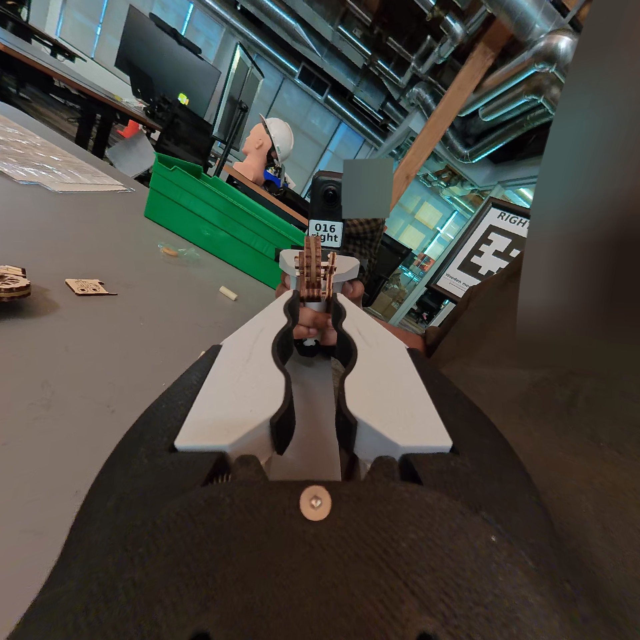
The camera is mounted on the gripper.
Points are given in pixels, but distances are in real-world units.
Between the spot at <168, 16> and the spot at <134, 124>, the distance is 2.99 m.
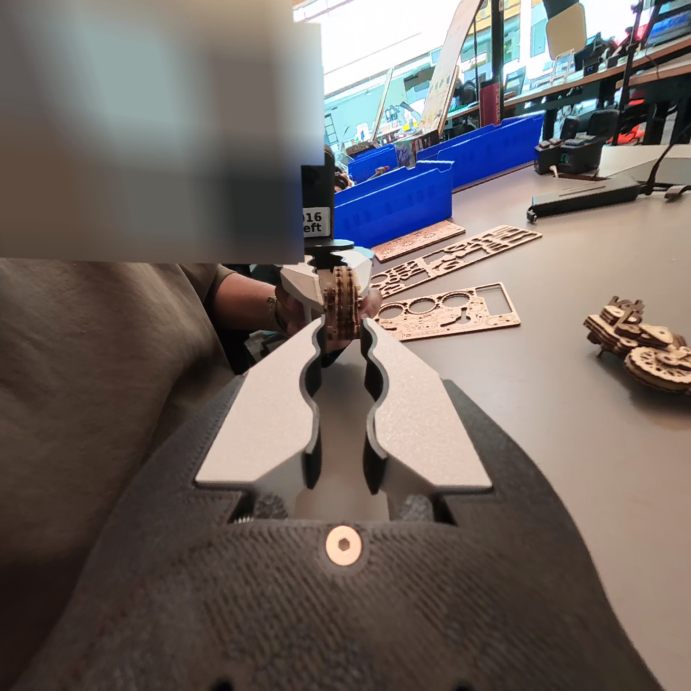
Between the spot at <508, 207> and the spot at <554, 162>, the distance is 0.21 m.
